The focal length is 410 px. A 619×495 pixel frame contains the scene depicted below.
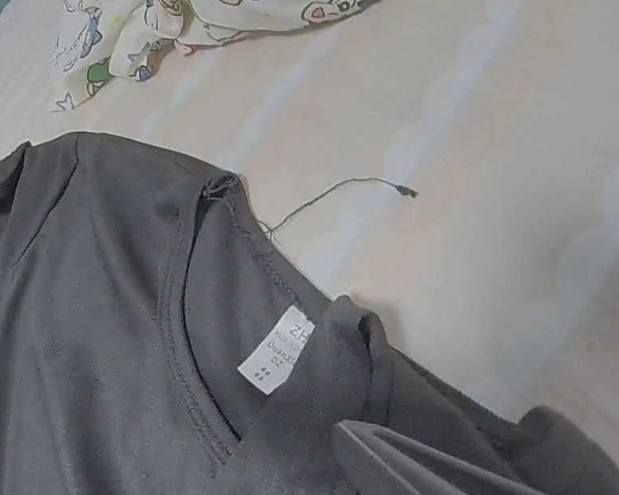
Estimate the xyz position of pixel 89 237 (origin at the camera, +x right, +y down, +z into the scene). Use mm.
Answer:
(-129, -5, 223)

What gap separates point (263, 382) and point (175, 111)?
0.175 metres

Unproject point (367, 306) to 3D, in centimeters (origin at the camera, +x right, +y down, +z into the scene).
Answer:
(2.1, 2.1, 15.6)

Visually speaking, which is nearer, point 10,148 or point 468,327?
point 468,327

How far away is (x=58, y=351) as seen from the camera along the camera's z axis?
0.626 feet

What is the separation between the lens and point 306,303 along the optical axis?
162 mm

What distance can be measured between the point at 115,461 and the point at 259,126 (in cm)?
17.5

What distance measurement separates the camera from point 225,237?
0.188 metres

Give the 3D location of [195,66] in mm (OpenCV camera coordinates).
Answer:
(-68, -120, 254)

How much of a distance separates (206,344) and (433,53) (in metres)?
0.161

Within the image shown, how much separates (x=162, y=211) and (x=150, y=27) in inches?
5.46

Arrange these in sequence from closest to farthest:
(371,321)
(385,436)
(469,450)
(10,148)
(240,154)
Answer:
(385,436) → (469,450) → (371,321) → (240,154) → (10,148)

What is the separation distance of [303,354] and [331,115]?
0.108 meters

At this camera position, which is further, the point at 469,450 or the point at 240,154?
the point at 240,154

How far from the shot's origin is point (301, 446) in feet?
0.440

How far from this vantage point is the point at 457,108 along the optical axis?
171 mm

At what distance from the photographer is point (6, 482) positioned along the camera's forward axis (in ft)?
0.564

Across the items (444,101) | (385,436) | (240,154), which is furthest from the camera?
(240,154)

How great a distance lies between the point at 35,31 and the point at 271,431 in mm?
664

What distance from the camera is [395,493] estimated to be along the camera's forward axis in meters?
0.079

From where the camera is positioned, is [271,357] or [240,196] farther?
[240,196]

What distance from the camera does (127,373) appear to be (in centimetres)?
17.6

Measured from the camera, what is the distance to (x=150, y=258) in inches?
7.80
